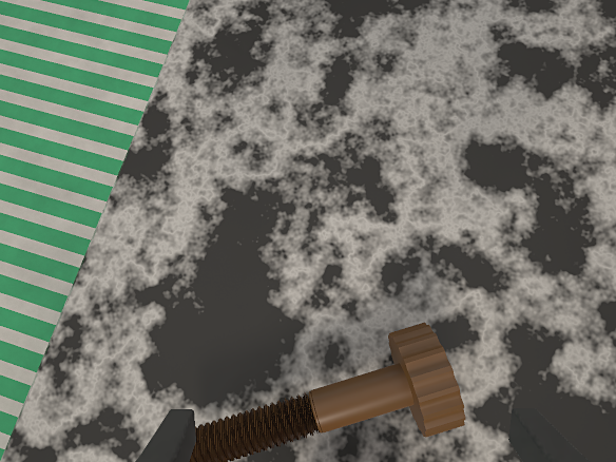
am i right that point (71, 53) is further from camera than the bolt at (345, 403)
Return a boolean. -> true
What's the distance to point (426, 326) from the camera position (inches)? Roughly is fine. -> 7 in
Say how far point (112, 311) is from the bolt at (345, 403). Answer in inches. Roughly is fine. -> 4 in
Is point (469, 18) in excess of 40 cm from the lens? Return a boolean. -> false
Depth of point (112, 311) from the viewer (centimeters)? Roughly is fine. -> 21 cm
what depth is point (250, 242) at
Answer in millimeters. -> 212 mm
